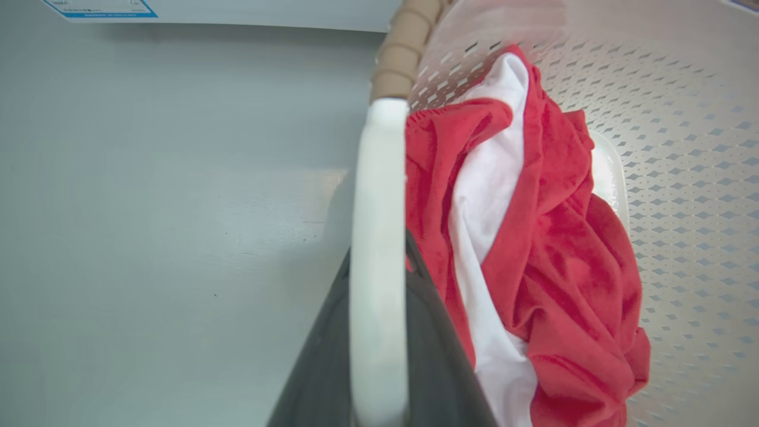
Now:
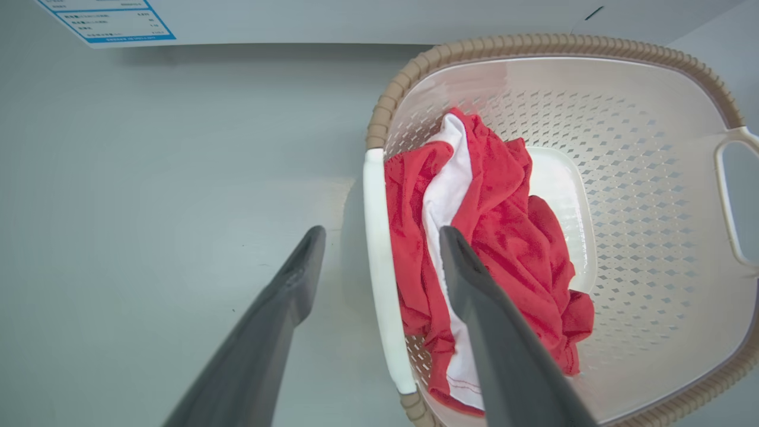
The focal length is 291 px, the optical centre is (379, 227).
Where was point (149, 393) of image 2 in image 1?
[90, 401]
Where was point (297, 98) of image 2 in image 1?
[282, 42]
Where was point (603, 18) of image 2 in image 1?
out of view
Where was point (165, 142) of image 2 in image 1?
[110, 92]
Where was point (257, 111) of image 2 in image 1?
[229, 57]
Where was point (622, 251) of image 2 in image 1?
[680, 265]
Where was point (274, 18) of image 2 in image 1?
out of view
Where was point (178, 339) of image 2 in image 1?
[123, 341]
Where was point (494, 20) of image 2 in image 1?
out of view
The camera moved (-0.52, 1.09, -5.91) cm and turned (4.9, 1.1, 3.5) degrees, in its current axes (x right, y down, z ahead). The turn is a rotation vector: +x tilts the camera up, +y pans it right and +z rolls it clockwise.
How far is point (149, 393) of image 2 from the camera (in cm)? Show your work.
In image 1: (90, 401)
Lens distortion: too large to triangulate
Depth ≈ 23.5 cm
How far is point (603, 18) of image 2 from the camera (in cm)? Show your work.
In image 1: out of view, so can't triangulate
Depth ≈ 24.0 cm
